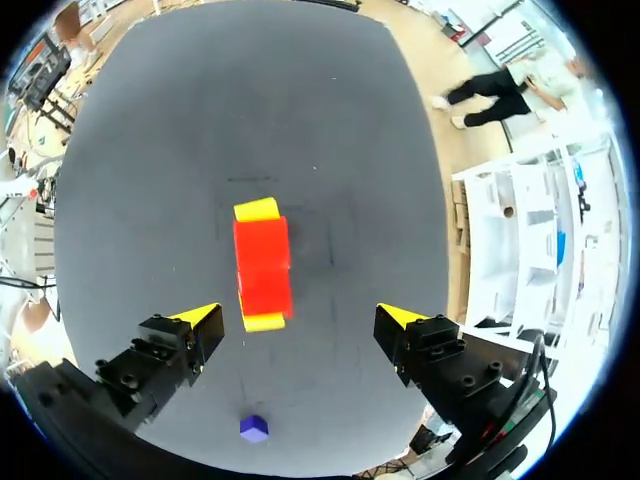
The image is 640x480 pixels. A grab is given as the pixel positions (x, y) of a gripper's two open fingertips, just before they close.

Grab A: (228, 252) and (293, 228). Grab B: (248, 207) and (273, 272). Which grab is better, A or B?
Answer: A

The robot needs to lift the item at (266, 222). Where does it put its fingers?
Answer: [[227, 267], [300, 261]]

